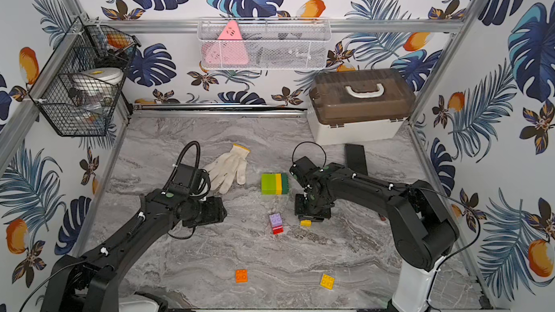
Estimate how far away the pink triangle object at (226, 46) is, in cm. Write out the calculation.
Real span ≈ 11.9 cm
Edge pixels: (226, 25), (226, 66)
Span in the image = 66 - 25 = 41 px
Focal length ≈ 300 px
Distance = focal length * real span / span in the image = 300 * 11.9 / 41 = 87.1 cm
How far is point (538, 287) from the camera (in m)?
0.707
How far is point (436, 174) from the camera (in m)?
1.113
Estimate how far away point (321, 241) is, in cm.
91.0
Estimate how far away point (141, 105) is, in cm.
133.0
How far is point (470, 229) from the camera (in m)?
0.943
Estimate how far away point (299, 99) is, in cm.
126.3
